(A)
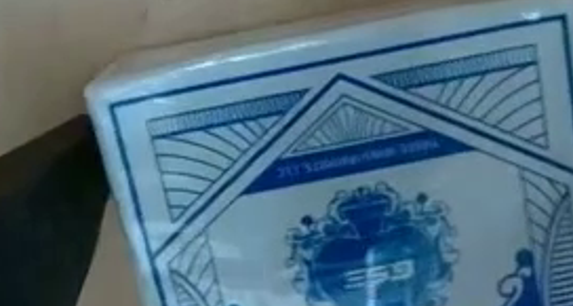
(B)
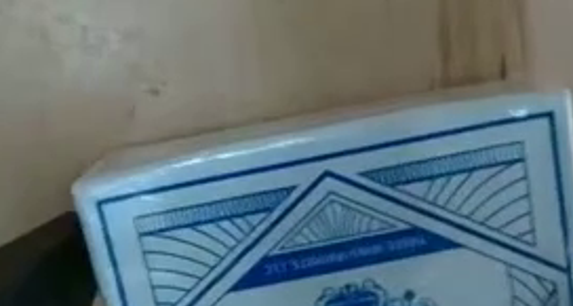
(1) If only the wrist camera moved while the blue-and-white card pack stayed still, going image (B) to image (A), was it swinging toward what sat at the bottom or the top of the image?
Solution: The bottom
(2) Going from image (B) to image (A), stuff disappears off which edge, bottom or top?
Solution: Top
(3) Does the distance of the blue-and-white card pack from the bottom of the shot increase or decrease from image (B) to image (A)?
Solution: Increase
